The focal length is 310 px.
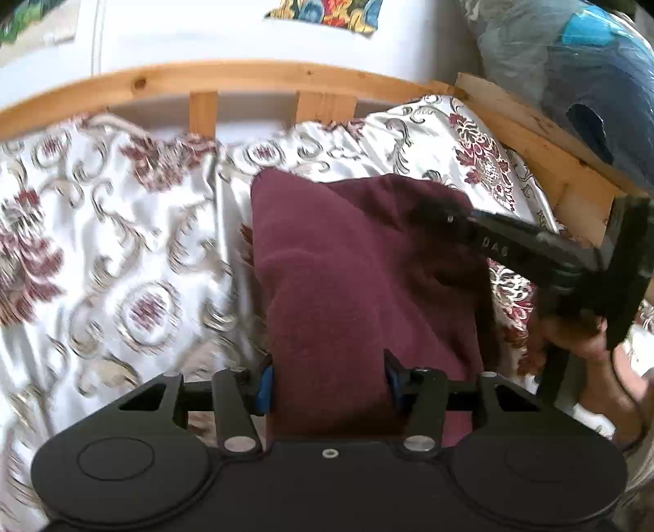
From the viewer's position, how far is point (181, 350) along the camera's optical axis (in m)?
0.235

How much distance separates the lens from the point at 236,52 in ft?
1.342

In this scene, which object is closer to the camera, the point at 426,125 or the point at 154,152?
the point at 154,152

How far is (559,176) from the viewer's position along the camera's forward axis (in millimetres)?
412

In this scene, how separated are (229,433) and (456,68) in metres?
0.850

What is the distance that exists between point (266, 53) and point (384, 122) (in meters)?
0.255

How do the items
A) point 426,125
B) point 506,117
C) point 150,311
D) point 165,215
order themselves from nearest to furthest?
1. point 150,311
2. point 165,215
3. point 426,125
4. point 506,117

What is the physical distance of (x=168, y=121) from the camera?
0.404 meters

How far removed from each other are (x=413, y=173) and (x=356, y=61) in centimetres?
31.4

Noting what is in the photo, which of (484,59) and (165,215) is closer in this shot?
(165,215)

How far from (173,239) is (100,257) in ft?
0.299

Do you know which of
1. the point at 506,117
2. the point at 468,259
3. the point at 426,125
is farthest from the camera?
the point at 506,117

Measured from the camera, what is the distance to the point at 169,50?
0.353 m

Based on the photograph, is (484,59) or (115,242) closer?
(115,242)

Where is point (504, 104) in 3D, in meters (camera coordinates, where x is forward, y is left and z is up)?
(0.485, -0.366, 0.374)

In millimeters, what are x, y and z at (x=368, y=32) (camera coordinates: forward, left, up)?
(469, -79, 512)

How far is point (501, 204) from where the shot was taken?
1.338 feet

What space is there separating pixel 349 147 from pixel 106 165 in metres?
0.366

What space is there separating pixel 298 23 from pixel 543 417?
0.633m

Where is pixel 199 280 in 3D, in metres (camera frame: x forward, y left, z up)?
(0.280, 0.128, 0.002)

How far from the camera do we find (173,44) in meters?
0.349

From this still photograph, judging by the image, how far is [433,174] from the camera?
407 mm

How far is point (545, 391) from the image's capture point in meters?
0.189
